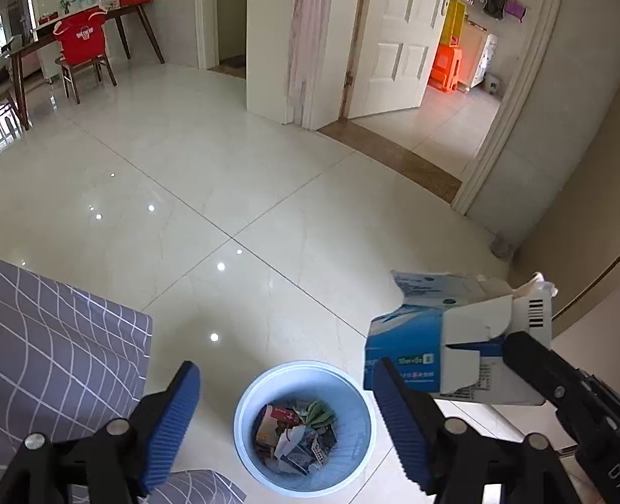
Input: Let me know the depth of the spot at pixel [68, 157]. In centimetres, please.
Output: 121.6
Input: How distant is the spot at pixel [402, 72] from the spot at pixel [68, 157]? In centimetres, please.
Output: 195.4
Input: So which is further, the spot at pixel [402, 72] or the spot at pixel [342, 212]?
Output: spot at pixel [402, 72]
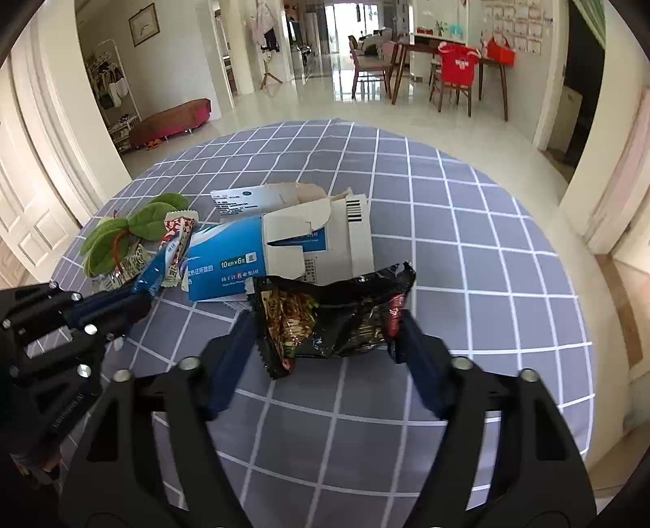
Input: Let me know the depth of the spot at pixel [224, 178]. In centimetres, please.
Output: 22.8
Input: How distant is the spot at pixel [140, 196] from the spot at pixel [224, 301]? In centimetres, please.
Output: 21.5
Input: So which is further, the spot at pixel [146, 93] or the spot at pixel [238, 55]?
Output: spot at pixel [238, 55]
